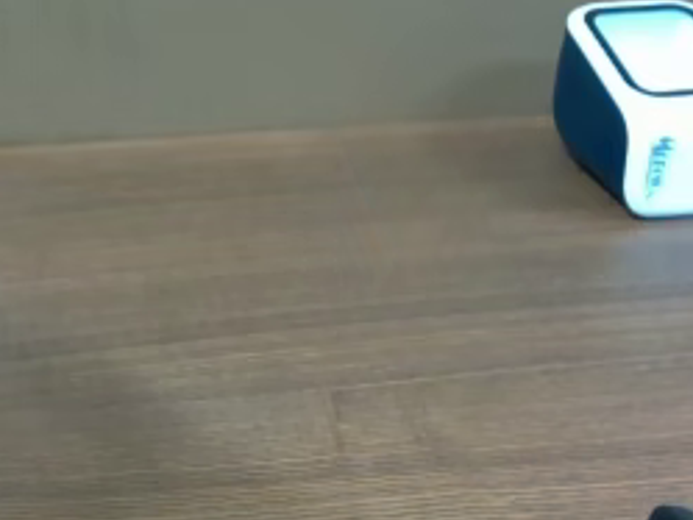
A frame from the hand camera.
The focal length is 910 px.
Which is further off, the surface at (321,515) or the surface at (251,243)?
the surface at (251,243)
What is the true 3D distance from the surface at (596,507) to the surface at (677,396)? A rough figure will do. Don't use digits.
eighty-two millimetres
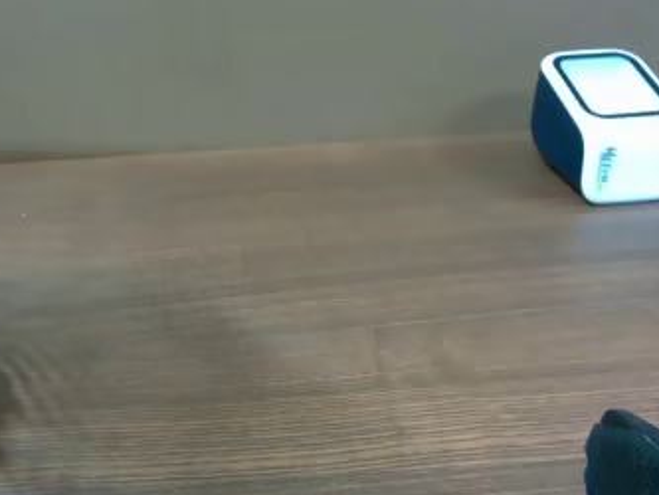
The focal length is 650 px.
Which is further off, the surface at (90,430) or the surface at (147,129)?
the surface at (147,129)
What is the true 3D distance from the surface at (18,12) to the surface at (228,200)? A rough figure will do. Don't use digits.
two hundred forty-eight millimetres
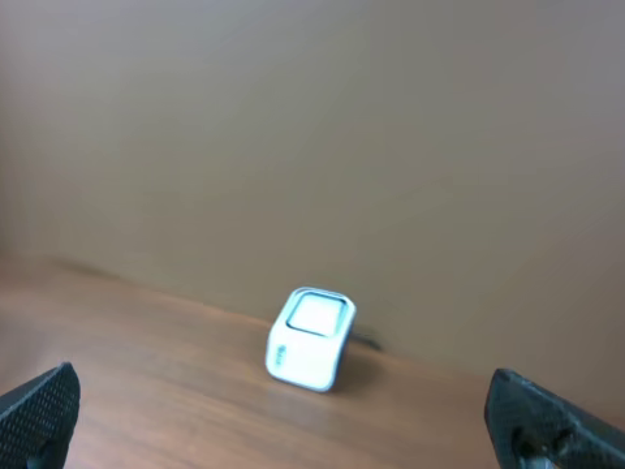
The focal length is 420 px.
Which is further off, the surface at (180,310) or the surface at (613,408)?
the surface at (180,310)
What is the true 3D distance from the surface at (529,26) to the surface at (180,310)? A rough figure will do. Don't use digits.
six hundred forty-three millimetres
